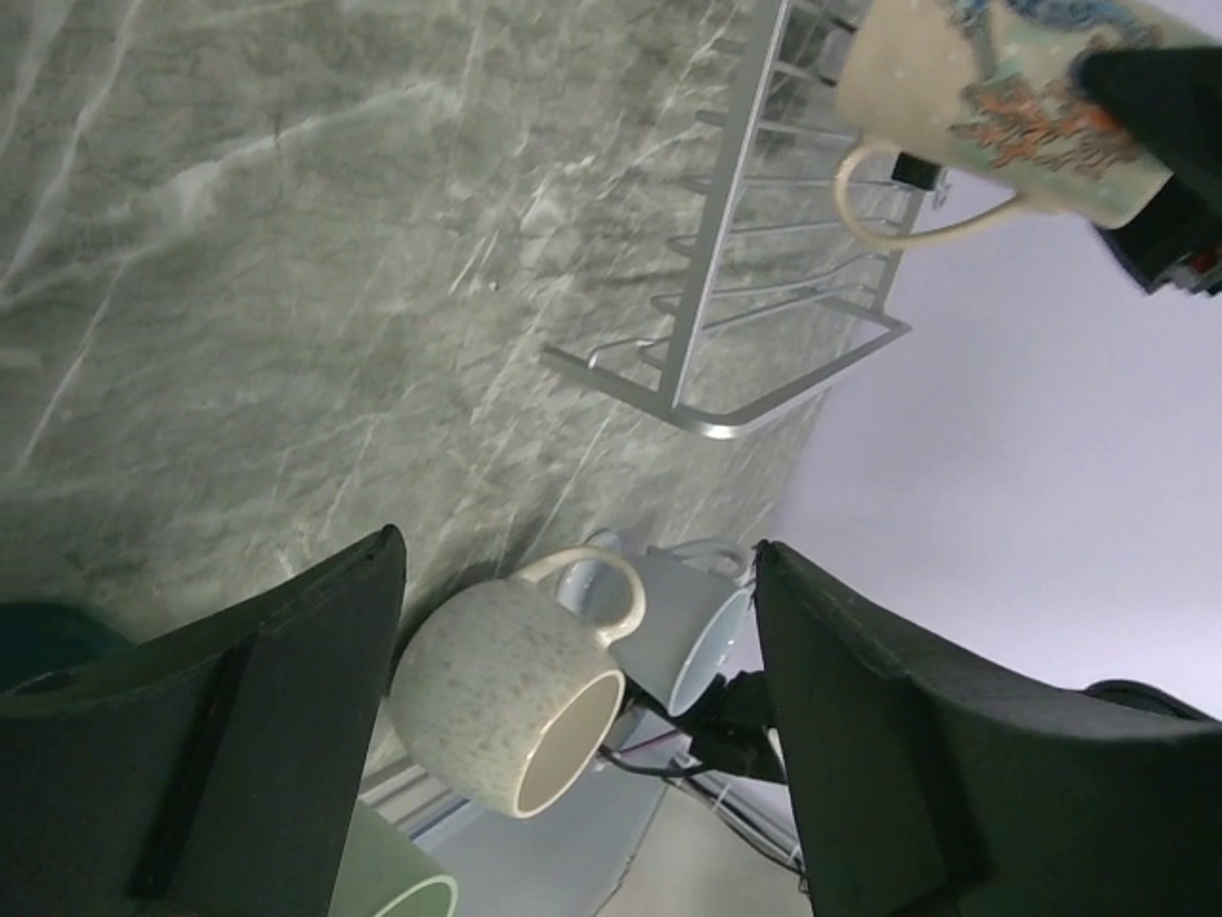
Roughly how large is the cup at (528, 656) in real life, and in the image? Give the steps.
True span ≈ 12.7 cm
Edge pixels: (447, 783), (598, 548)
Span in pixels = sqrt((598 - 447)^2 + (783 - 548)^2) = 279 px
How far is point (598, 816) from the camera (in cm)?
79.4
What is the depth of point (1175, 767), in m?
0.04
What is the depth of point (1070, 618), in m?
0.77
